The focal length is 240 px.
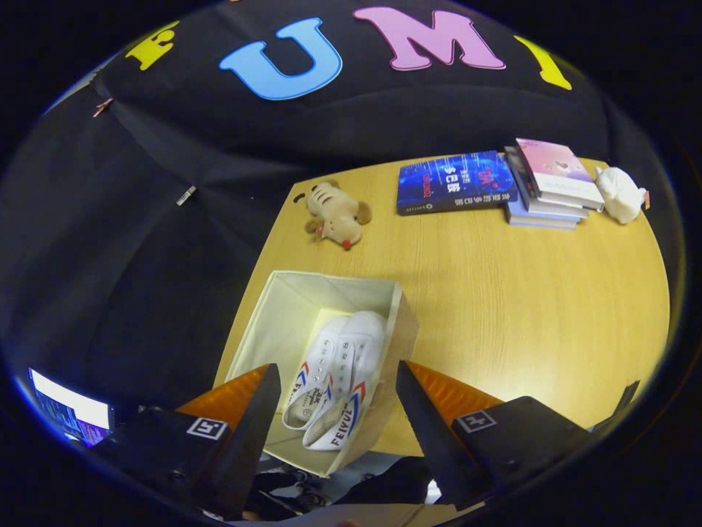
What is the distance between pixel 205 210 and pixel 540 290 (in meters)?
1.087

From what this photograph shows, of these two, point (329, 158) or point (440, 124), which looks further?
point (329, 158)

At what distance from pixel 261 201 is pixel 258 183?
0.326 ft

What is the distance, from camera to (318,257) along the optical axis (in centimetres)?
56.6

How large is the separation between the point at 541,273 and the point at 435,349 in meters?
0.247

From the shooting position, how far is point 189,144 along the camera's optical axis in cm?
66.7

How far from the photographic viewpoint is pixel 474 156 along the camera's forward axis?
47.6 centimetres

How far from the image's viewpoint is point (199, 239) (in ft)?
2.605

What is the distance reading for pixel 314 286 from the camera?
0.332 meters

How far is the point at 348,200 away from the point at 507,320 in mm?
448

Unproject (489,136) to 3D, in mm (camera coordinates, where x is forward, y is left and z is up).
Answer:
(529, -418, 437)

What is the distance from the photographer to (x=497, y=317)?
1.082 feet

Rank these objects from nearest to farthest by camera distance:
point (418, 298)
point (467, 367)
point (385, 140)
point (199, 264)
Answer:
point (467, 367) < point (418, 298) < point (385, 140) < point (199, 264)

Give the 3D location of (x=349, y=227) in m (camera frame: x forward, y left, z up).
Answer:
(0.516, 0.002, 0.090)

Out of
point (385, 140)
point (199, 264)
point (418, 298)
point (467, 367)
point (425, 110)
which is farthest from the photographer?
point (199, 264)

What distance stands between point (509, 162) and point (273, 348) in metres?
0.681

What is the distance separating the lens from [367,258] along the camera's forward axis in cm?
50.5

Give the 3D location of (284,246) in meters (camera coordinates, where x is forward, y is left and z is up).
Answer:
(0.647, 0.183, 0.056)

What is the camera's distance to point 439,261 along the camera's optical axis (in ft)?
1.422

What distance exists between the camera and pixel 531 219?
37.0cm

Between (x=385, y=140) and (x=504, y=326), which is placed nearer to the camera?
(x=504, y=326)

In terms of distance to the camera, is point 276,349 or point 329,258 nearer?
point 276,349

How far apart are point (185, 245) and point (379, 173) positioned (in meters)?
0.747
